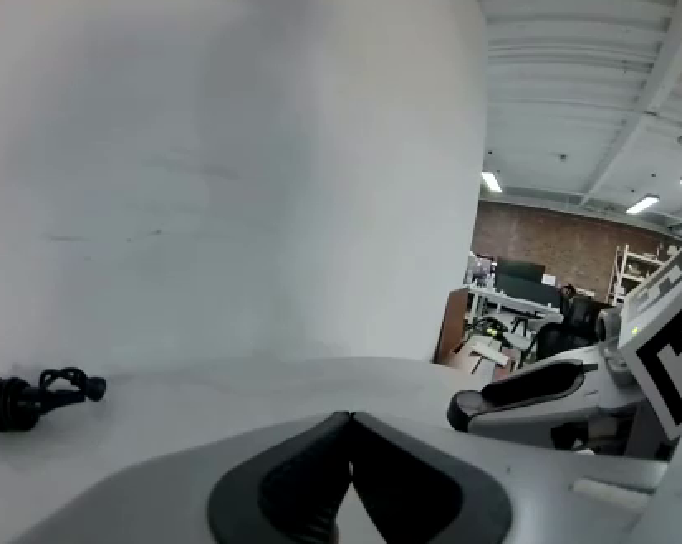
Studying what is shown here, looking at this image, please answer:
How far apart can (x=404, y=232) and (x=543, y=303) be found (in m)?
3.087

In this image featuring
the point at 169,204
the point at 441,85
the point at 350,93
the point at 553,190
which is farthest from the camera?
the point at 553,190

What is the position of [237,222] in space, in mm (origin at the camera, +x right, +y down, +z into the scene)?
(-152, -75, 353)

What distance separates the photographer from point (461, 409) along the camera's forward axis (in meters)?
0.170

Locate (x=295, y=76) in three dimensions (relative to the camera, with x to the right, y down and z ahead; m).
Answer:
(-0.077, -0.330, 0.364)

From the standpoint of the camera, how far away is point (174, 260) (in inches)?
11.61

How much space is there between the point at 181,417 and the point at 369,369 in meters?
0.264

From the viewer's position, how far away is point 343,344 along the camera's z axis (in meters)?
0.603

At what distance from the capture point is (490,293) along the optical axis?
285.1 cm

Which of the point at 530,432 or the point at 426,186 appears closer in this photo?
the point at 530,432

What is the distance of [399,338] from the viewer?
2.777ft

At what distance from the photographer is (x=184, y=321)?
0.314m

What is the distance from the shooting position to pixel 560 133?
2.188m

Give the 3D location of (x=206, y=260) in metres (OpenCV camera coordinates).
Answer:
(-0.189, -0.018, 0.328)

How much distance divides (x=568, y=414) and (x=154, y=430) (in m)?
0.347

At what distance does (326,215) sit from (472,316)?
11.904 ft

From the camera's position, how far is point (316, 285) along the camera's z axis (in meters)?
0.499

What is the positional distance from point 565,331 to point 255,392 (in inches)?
54.67

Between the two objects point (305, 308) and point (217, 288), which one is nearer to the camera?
point (217, 288)

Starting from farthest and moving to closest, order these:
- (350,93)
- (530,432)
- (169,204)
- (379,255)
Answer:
1. (379,255)
2. (350,93)
3. (169,204)
4. (530,432)

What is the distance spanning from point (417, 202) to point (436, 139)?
25.5cm

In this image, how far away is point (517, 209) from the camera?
4.214m

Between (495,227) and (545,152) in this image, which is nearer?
(545,152)
